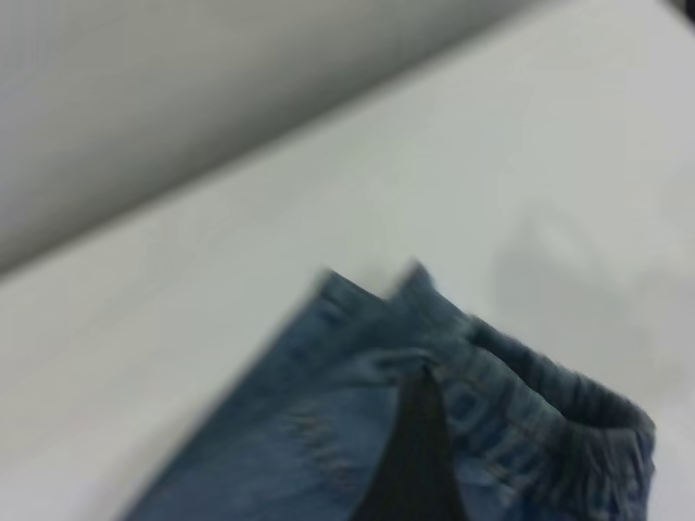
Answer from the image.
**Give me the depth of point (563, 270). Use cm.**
45.2

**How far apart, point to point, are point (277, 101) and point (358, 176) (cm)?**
12.9

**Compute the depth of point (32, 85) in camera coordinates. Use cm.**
41.7

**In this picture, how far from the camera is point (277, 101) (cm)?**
54.9

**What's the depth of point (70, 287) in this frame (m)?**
0.387

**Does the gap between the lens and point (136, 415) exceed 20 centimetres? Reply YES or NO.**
YES

